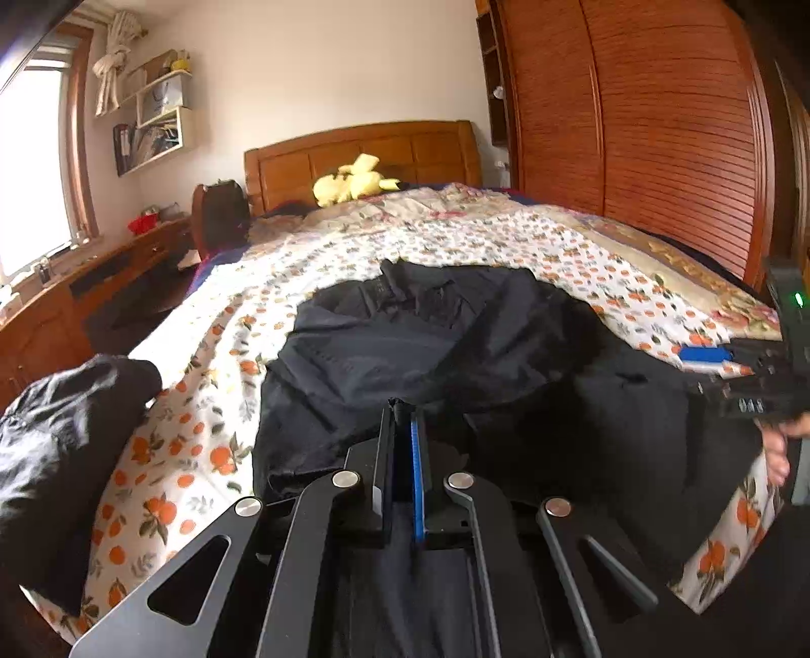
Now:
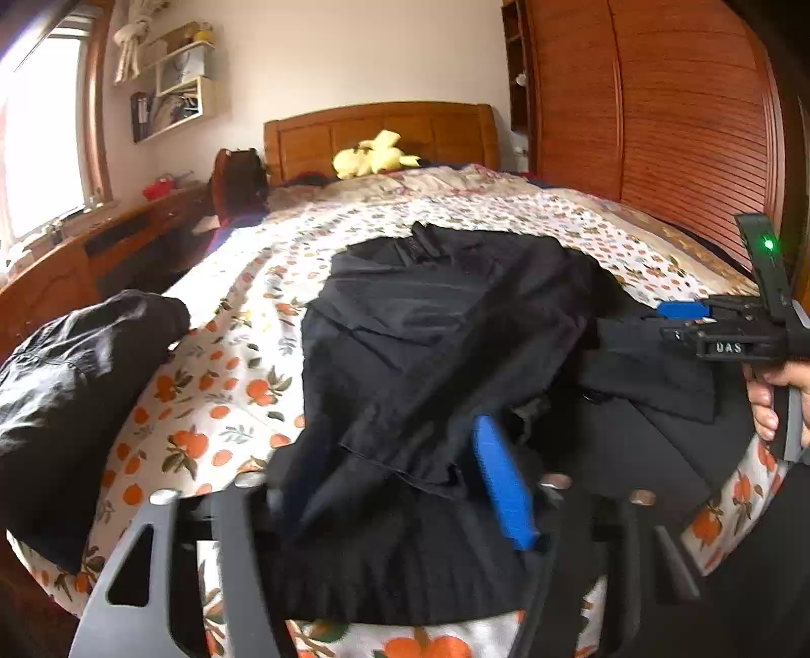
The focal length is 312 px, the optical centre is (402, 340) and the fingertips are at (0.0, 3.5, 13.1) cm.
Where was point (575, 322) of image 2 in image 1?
[546, 378]
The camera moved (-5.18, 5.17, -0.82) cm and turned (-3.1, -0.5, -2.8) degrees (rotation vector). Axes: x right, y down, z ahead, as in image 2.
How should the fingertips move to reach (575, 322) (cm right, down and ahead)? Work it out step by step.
Match in image 1: (546, 378)
Lens distortion: too large to triangulate
Depth ≈ 28.1 cm
Right of the camera ≈ 17.5 cm
Down from the camera ≈ -1.8 cm
Offset = (right, down, depth) − fingertips = (17.5, -1.8, 28.1) − (0.0, 3.5, 13.1) = (17.5, -5.3, 15.0) cm
Between the fingers? no
